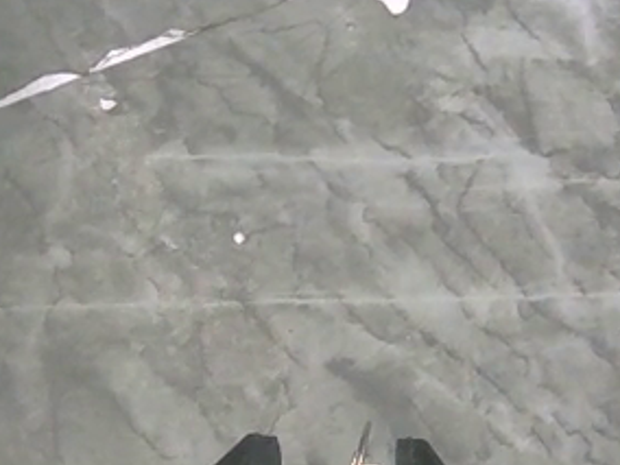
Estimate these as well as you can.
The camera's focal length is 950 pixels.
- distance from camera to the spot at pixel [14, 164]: 18.1 centimetres
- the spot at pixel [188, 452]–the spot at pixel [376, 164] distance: 6.5 centimetres
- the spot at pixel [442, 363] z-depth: 17.0 centimetres
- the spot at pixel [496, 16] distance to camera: 19.9 centimetres
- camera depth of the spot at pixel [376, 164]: 18.5 centimetres
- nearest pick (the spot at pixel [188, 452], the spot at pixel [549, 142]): The spot at pixel [188, 452]
